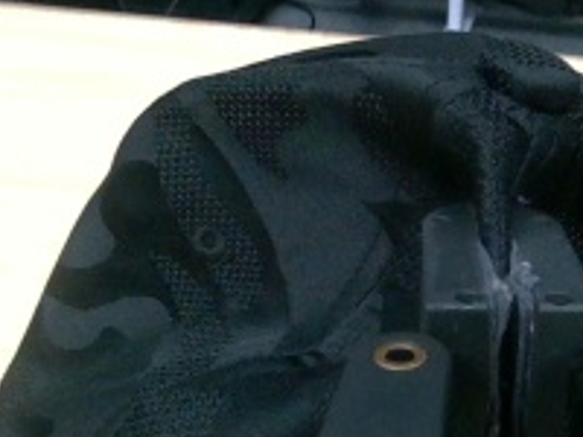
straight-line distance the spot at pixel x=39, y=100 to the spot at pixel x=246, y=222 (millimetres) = 385
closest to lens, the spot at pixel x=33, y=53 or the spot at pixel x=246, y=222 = spot at pixel x=246, y=222
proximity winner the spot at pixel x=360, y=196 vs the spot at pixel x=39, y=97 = spot at pixel x=360, y=196
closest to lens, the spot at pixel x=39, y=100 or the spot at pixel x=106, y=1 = spot at pixel x=39, y=100
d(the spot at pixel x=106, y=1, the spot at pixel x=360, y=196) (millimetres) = 1628
